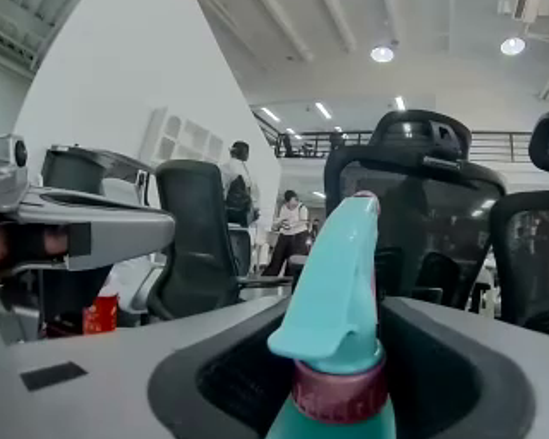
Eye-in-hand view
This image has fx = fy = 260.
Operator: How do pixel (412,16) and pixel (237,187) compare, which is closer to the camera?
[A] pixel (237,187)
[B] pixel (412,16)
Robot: A
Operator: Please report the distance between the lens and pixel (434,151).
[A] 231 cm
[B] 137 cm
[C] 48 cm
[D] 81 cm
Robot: C
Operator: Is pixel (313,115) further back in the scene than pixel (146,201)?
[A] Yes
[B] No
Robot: A
